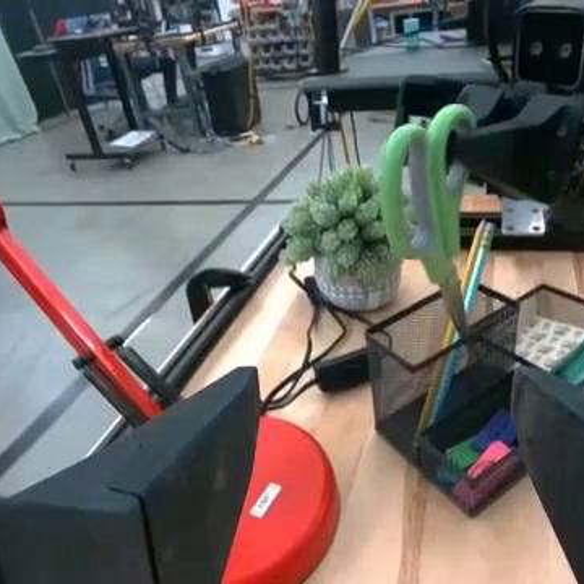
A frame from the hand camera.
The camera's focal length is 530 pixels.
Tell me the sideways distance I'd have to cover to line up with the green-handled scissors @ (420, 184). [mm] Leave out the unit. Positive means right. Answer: 29
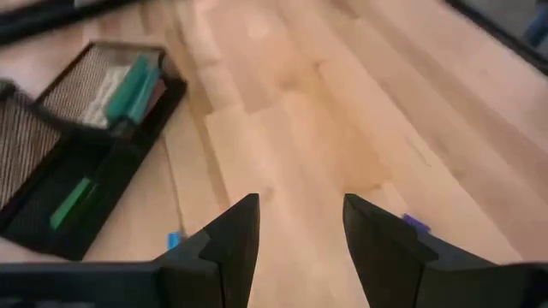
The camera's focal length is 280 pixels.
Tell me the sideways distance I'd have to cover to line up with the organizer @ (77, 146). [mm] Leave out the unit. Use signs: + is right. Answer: -207
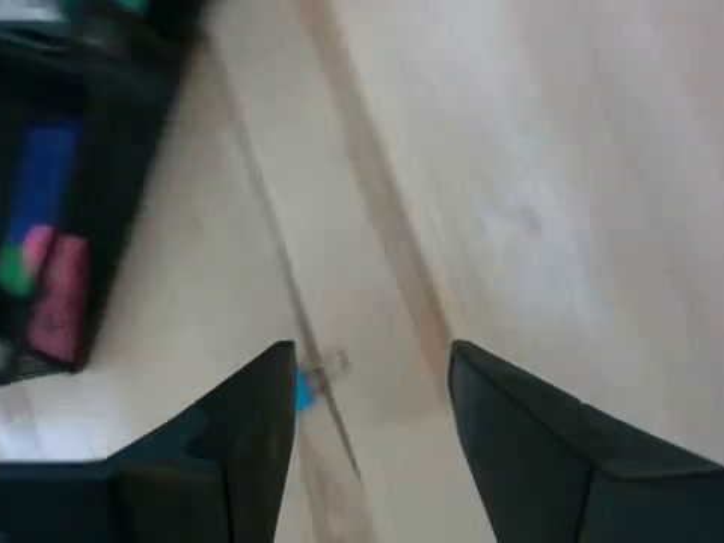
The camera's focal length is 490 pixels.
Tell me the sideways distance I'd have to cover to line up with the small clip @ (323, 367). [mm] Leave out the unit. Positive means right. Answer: -12
